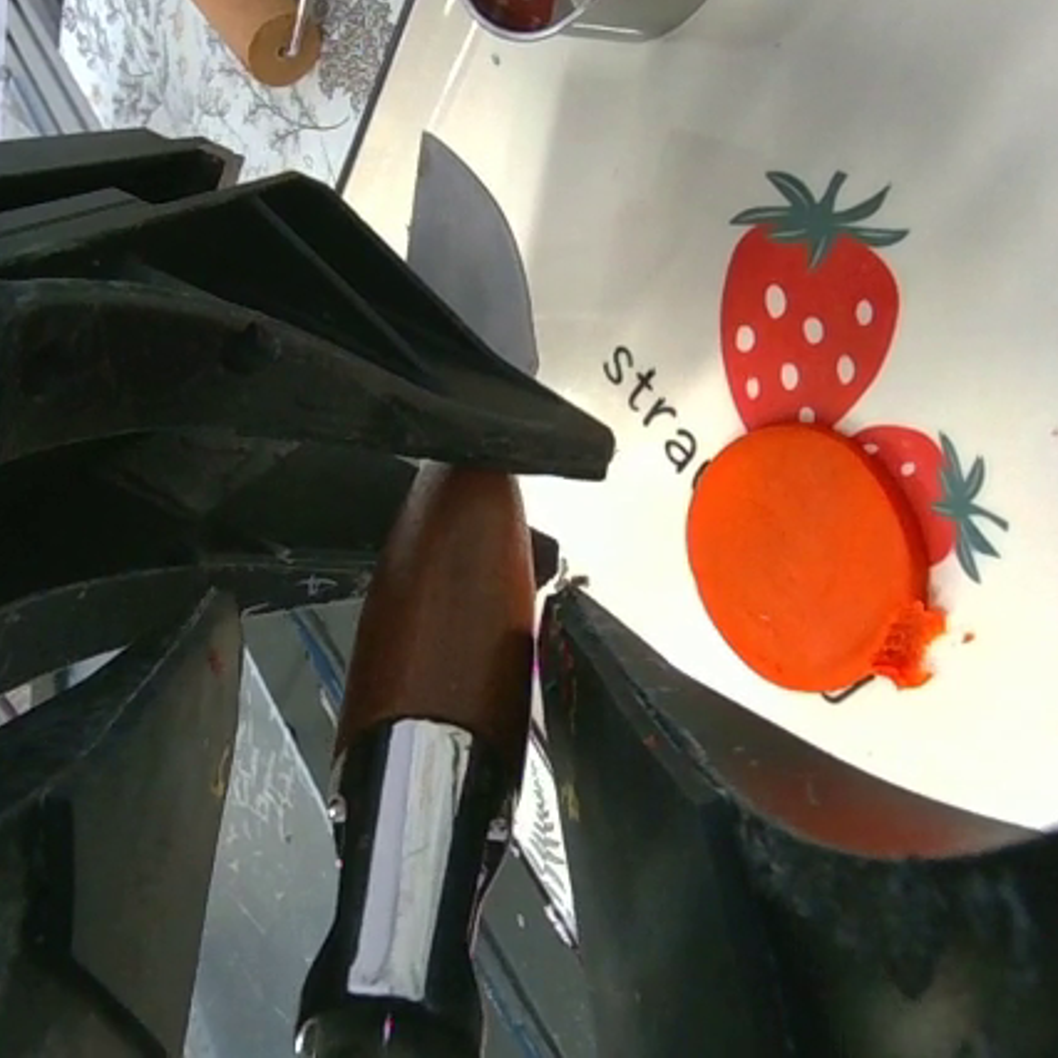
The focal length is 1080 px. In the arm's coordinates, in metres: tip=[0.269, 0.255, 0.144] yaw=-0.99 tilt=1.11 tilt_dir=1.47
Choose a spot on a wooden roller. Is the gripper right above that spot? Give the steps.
Wooden roller: at (249, 8)
Going straight down, the gripper lands at: (947, 463)
Offset right in the image ≈ -0.266 m
Offset up in the image ≈ 0.116 m
Image right, in the arm's axes = (cos(yaw), sin(yaw)) = (cos(-0.99), sin(-0.99)) = (0.549, -0.836)
Image up, in the arm's axes = (-sin(yaw), cos(yaw)) = (0.836, 0.549)
Move = offset right * image right + offset up * image up = -0.266 * (0.549, -0.836) + 0.116 * (0.836, 0.549) = (-0.049, 0.286) m
New position = tip + move = (0.269, 0.255) + (-0.049, 0.286) = (0.220, 0.541) m
Distance to move = sqrt((-0.049)^2 + 0.286^2) = 0.290 m
Lined up (within 0.02 m)? 0.290 >= 0.02, so no
